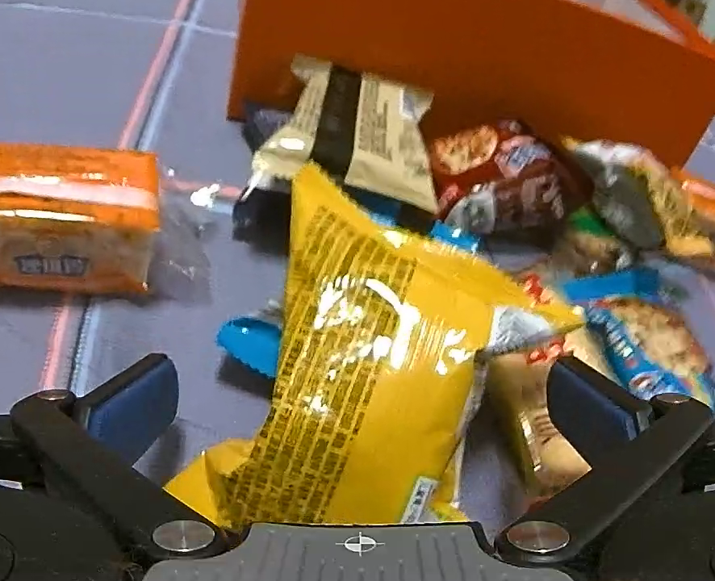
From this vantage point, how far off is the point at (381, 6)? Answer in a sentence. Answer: In this image, the depth of the point at (381, 6) is roughly 24.6 cm.
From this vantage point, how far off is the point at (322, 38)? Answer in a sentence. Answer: In this image, the depth of the point at (322, 38) is roughly 25.6 cm.
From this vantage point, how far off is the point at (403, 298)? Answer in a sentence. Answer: In this image, the depth of the point at (403, 298) is roughly 14.3 cm.
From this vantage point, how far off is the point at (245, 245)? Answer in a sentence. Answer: In this image, the depth of the point at (245, 245) is roughly 23.0 cm.
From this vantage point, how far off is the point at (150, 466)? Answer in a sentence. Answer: In this image, the depth of the point at (150, 466) is roughly 16.0 cm.
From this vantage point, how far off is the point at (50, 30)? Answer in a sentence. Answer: In this image, the depth of the point at (50, 30) is roughly 30.7 cm.
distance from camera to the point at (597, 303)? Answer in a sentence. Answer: In this image, the depth of the point at (597, 303) is roughly 22.9 cm.
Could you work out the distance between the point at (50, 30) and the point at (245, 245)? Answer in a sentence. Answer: Measured point to point, the point at (50, 30) and the point at (245, 245) are 21.3 cm apart.
